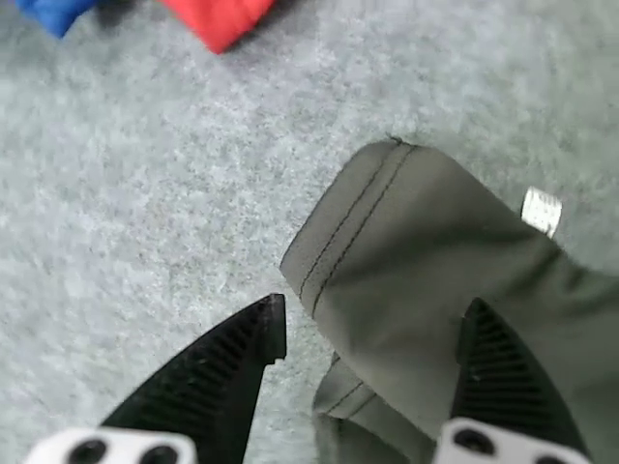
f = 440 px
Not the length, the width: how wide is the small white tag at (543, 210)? Roughly 1.5 centimeters.
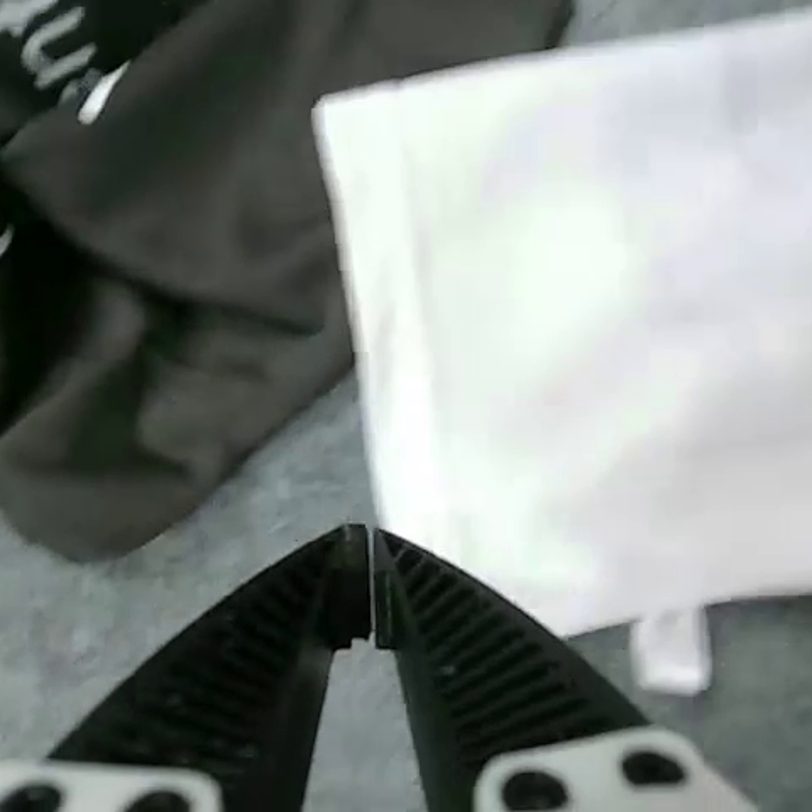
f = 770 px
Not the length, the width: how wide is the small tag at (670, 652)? Roughly 2.0 centimeters.
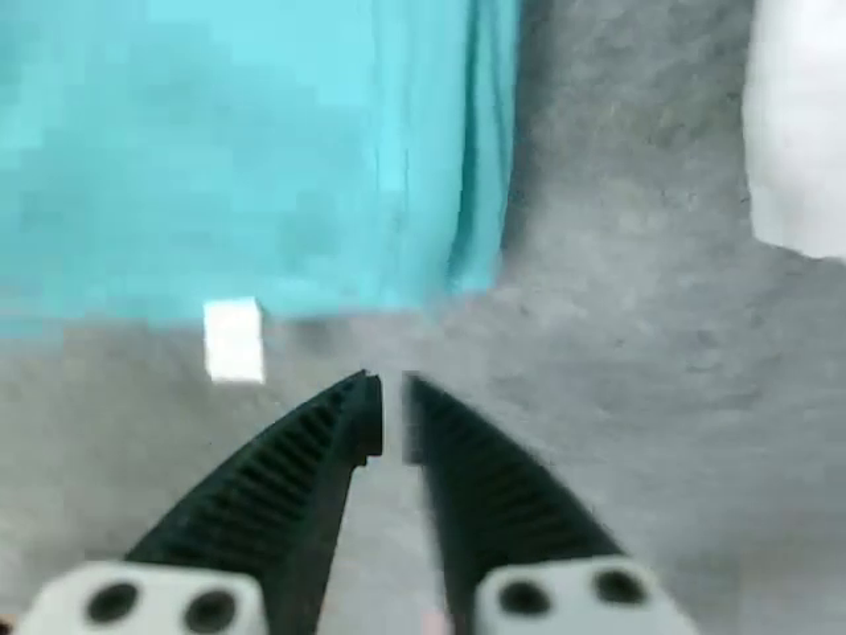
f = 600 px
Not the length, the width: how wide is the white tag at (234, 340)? Roughly 1.8 centimeters.
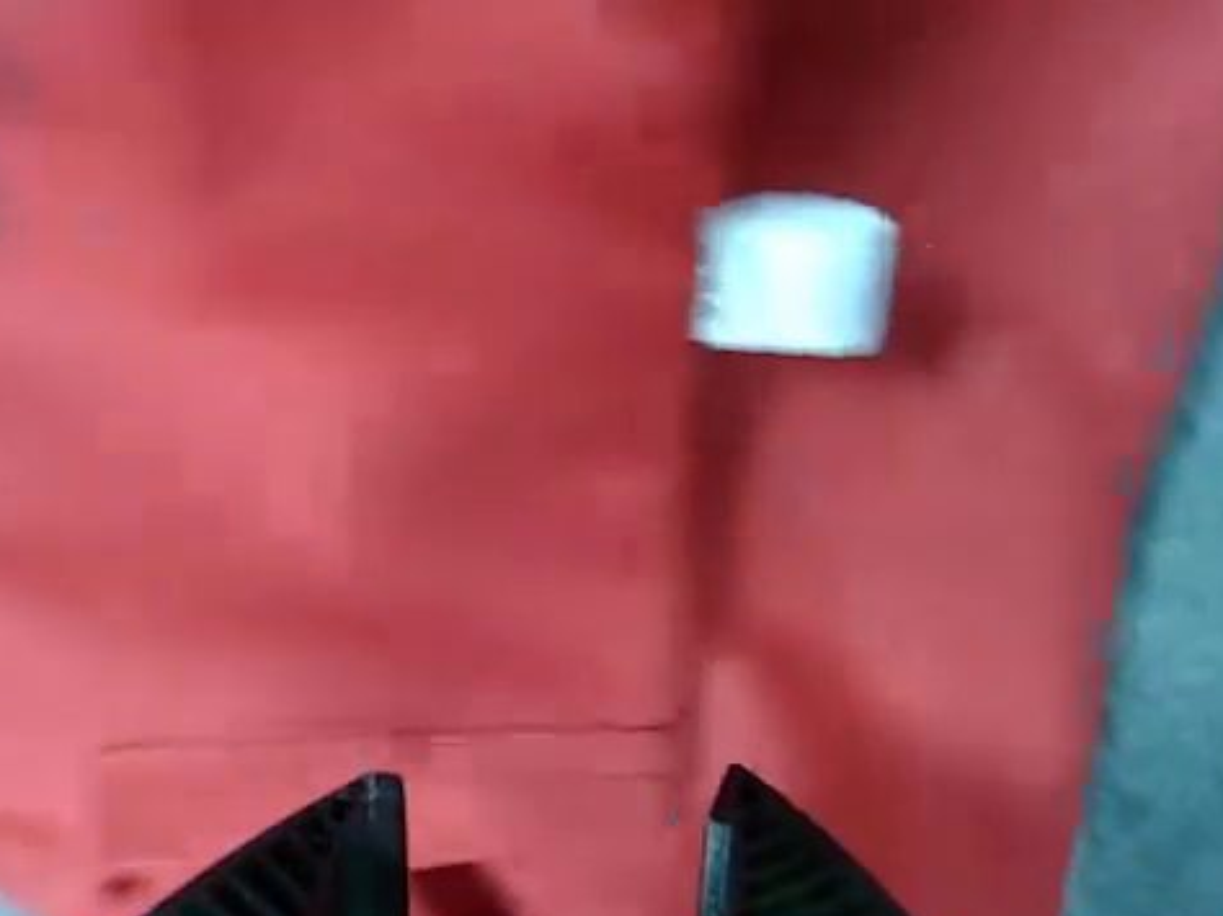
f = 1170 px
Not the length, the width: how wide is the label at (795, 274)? Roughly 2.4 centimeters.
